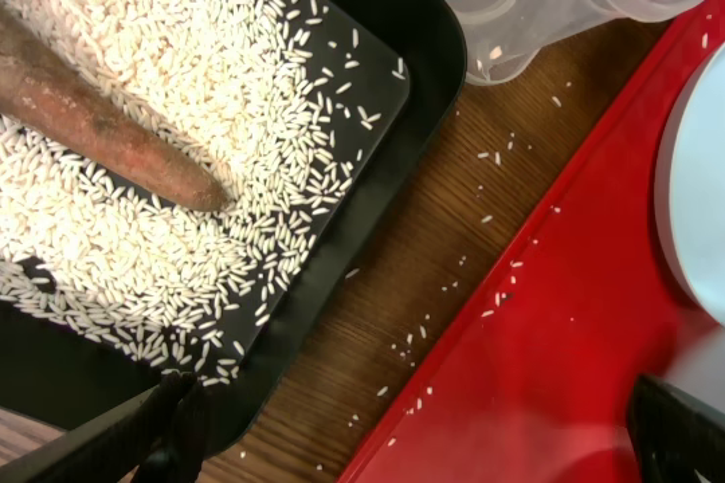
**Which way is the red tray at (530, 369) from the gripper, left or right?**
right

**How far must I push the gripper forward so the fingertips line up with the red tray at (530, 369)?**
10.5 cm

**How far do the fingertips need to slide left or right to match up with the black tray at (62, 380)?**
12.6 cm to the left

**How far in front of the end effector tip, along its axis, is the black tray at (62, 380)?**
4.5 cm

